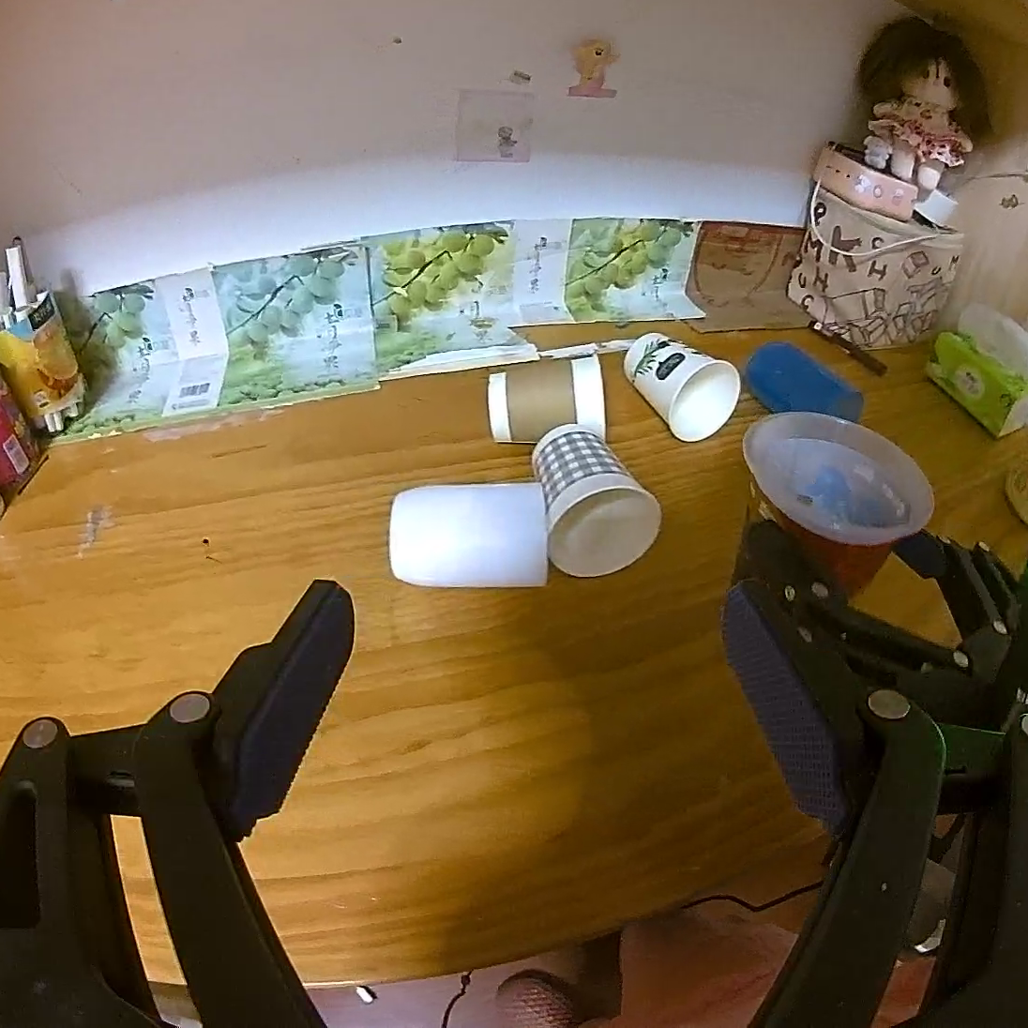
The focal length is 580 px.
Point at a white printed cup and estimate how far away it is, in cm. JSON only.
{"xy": [601, 513], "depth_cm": 33.6}
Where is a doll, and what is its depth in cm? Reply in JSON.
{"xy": [918, 77], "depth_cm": 45.4}
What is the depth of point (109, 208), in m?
0.397
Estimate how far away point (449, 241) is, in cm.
53.8
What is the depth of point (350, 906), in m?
0.194
